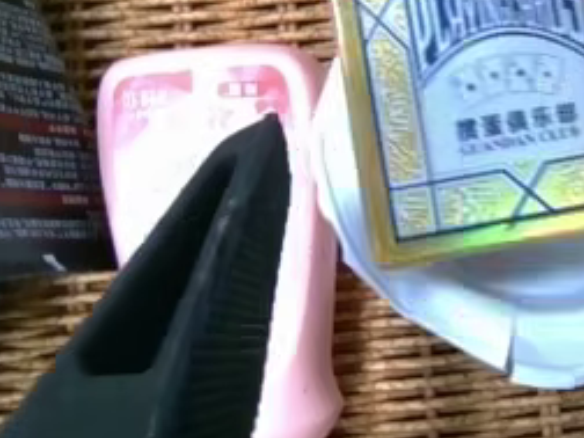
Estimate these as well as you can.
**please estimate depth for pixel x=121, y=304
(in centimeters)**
9.1 cm or so.

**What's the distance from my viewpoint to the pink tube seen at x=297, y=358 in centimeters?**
17.1 cm or so.

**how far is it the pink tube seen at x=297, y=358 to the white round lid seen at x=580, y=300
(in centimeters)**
Somewhere around 6.3 cm.

